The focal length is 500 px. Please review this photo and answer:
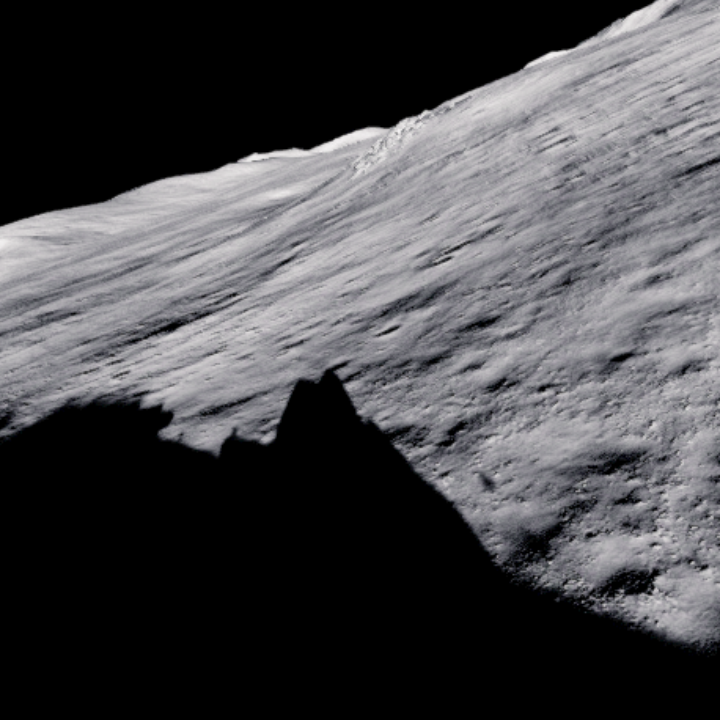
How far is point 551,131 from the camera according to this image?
26.1 meters

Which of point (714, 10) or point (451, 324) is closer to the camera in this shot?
point (451, 324)

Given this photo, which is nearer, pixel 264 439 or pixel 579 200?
pixel 264 439

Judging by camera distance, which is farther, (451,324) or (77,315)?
(77,315)

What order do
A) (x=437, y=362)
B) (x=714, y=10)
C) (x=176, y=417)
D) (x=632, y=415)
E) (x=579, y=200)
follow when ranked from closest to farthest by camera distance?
(x=632, y=415), (x=437, y=362), (x=176, y=417), (x=579, y=200), (x=714, y=10)

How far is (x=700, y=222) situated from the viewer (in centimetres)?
1147

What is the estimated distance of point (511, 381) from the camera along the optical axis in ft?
31.7

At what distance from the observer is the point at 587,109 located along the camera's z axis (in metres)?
26.5

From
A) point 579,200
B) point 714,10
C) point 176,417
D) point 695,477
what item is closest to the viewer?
point 695,477

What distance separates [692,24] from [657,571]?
1827 inches

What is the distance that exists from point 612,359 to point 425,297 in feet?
23.2

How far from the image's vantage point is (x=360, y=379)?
12.4 metres

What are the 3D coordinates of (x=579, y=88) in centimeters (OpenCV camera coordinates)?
(1452, -1793, 3211)

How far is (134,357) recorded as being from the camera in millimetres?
23167

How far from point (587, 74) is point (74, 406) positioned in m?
37.9

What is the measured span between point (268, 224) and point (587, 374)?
40.9 metres

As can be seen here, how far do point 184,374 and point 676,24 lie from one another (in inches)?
1857

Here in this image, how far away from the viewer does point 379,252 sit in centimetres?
2209

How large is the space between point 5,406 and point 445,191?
22950mm

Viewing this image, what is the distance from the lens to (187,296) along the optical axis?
106 ft

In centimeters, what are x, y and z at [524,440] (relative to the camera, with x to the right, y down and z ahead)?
(269, 132, 810)

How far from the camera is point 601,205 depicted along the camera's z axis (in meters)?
15.1

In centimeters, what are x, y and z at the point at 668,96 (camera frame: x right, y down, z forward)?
(1371, -1168, 2134)
